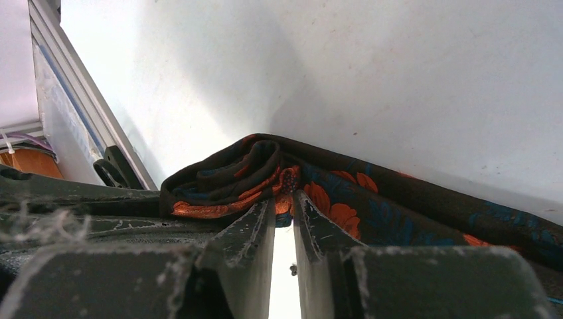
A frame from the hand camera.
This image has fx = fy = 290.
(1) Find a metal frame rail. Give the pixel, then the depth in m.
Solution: (93, 98), 0.315 meters
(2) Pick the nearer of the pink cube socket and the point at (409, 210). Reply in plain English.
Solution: I don't see any pink cube socket in this image.
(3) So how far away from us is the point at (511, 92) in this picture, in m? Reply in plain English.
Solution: Depth: 0.089 meters.
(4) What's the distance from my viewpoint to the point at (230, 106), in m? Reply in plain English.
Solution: It's about 0.175 meters away.
